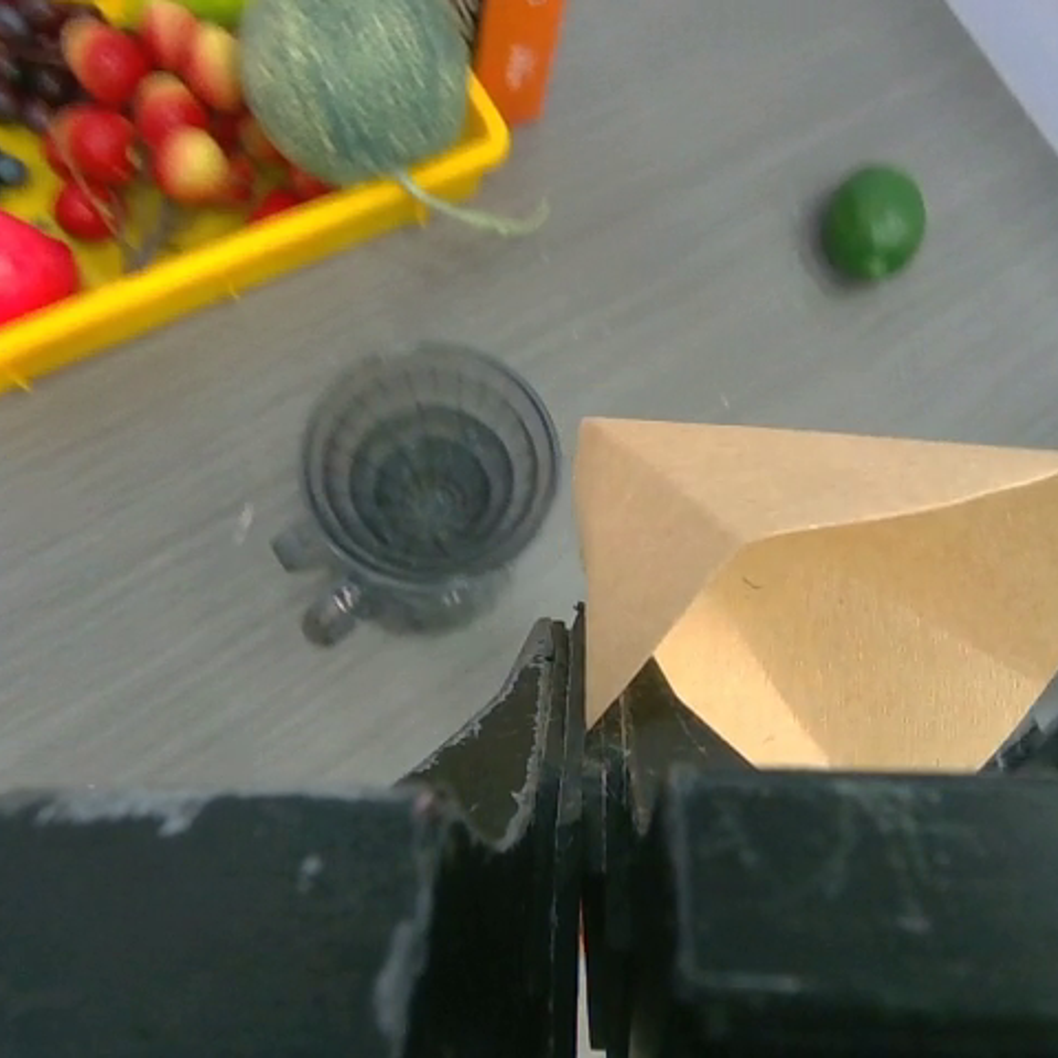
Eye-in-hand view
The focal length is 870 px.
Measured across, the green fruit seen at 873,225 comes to 6.6 cm.
